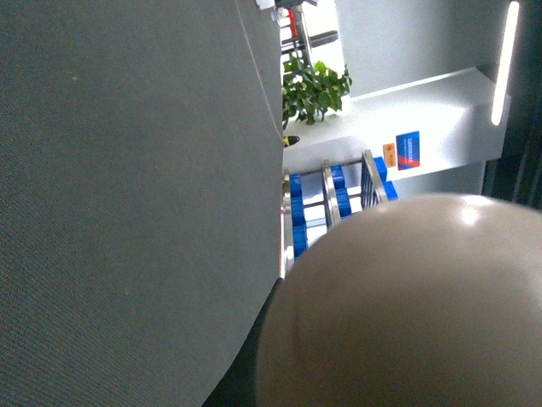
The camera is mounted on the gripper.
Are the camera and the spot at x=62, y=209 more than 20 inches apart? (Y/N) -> N.
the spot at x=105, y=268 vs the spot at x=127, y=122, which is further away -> Seen from the camera, of the spot at x=105, y=268 and the spot at x=127, y=122 the further one is the spot at x=127, y=122.
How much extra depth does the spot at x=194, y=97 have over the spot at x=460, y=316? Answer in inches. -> The distance from the camera to the spot at x=194, y=97 minus the distance to the spot at x=460, y=316 comes out to 18.7 inches.
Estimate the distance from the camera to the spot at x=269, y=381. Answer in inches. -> From where the picture was taken, the spot at x=269, y=381 is about 3.2 inches away.
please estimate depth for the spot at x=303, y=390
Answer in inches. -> As far as I can tell, the spot at x=303, y=390 is 2.8 inches from the camera.
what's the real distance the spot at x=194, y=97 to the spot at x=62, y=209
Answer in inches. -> The estimated distance from the spot at x=62, y=209 to the spot at x=194, y=97 is 13.7 inches.
